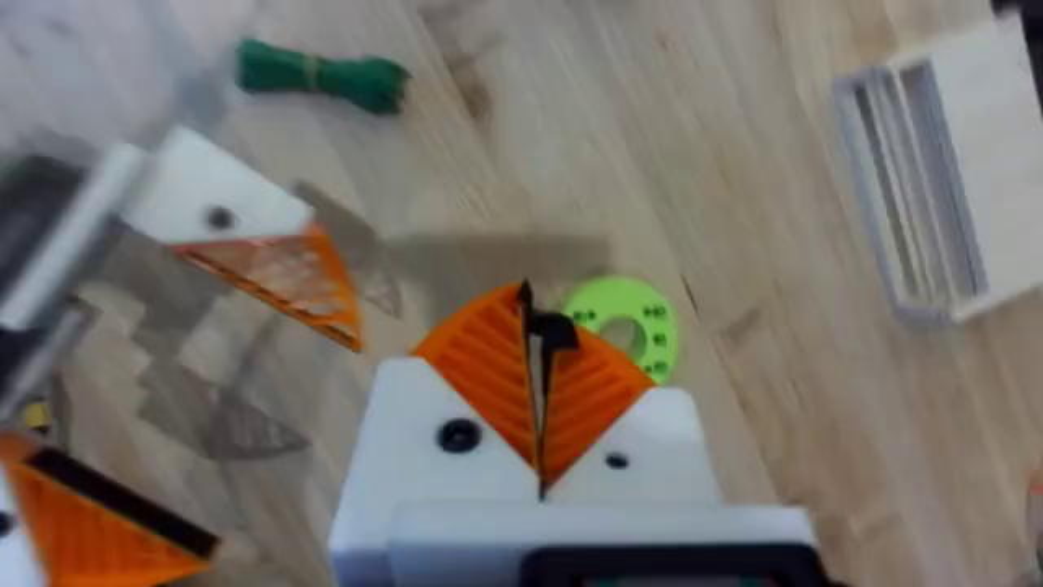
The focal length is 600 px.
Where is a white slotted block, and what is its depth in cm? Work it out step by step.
Location: (936, 163)
Opposite edges: (919, 57), (1006, 301)
Apparent size = sqrt((1006 - 919)^2 + (301 - 57)^2) = 259 px
Physical size: about 18.2 cm
Depth = focal length * physical size / apparent size = 600 * 18.2 / 259 = 42.2 cm
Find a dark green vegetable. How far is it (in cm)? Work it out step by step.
Location: (318, 74)
Opposite edges: (238, 61), (403, 90)
Apparent size = sqrt((403 - 238)^2 + (90 - 61)^2) = 168 px
Physical size: about 9.7 cm
Depth = focal length * physical size / apparent size = 600 * 9.7 / 168 = 34.6 cm
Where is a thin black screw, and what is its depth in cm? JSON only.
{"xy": [551, 333], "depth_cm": 18.0}
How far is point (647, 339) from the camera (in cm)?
41.2
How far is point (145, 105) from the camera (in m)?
0.365
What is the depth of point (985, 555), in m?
0.500
